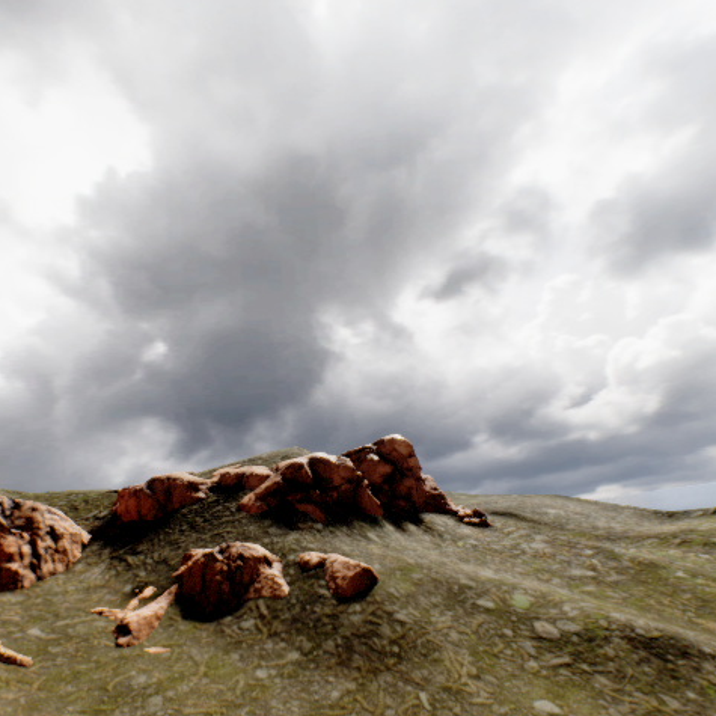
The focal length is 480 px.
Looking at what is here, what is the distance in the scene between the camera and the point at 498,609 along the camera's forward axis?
27.4 metres

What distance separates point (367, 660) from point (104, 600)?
1688cm

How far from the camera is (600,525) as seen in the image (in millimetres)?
63809

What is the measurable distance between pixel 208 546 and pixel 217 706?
1448 centimetres

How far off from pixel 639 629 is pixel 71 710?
92.0ft

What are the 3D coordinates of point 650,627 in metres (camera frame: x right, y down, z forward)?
(15.57, 14.80, 26.59)

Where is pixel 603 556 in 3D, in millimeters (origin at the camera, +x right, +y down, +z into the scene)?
(19666, 16562, 40140)

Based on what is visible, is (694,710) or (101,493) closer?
(694,710)

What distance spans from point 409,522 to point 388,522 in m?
2.84

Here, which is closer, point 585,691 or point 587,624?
point 585,691

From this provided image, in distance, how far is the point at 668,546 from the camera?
171ft

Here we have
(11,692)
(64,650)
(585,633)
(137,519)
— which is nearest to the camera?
(11,692)

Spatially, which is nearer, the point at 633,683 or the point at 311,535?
the point at 633,683

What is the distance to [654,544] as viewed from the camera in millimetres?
53119

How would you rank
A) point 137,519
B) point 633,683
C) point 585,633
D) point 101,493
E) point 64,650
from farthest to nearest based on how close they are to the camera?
1. point 101,493
2. point 137,519
3. point 585,633
4. point 633,683
5. point 64,650

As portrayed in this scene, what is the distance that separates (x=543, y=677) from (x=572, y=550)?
20.7 metres

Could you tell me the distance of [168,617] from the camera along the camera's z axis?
83.0 feet

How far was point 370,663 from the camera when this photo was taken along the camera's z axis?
21918mm

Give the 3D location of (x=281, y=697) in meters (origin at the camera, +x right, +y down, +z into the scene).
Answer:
(-3.37, 14.83, 19.49)

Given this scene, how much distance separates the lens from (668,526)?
200 feet

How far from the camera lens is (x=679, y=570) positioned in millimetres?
38406

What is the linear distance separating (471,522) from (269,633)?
88.8ft

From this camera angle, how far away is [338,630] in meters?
23.8
